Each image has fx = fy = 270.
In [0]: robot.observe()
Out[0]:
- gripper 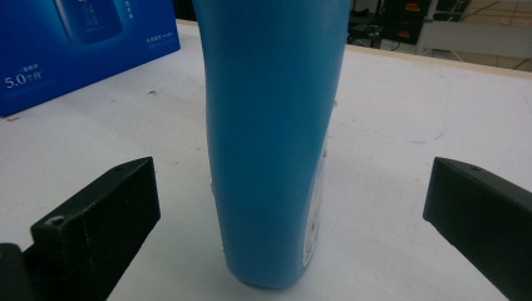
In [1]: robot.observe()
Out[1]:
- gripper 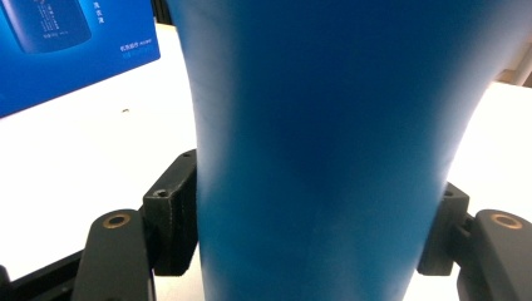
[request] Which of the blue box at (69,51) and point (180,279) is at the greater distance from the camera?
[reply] blue box at (69,51)
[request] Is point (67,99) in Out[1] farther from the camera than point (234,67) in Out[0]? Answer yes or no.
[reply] yes
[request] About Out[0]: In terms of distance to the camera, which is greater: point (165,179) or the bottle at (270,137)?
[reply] point (165,179)
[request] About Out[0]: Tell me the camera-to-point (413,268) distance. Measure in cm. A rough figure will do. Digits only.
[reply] 14
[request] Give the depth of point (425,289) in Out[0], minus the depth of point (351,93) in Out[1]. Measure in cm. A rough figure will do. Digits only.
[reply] 10
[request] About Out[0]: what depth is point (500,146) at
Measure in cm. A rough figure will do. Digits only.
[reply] 22
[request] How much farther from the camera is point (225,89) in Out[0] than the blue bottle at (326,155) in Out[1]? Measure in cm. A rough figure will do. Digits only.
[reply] 4
